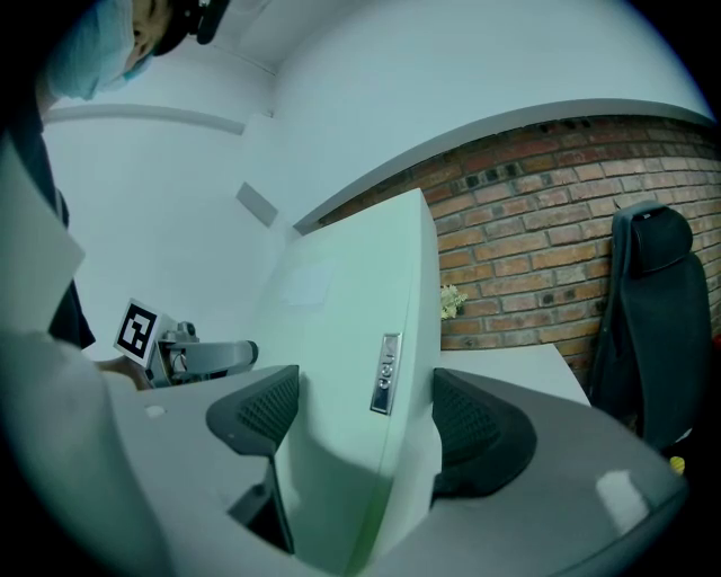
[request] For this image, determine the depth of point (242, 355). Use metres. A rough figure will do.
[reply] 0.14 m
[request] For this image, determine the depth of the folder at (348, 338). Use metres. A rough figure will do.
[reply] 0.09 m
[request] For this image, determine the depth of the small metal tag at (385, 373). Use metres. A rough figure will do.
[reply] 0.07 m
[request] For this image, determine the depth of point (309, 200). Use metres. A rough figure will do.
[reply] 0.66 m
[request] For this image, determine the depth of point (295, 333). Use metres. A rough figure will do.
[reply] 0.11 m
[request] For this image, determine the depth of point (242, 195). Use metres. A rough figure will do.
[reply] 0.65 m
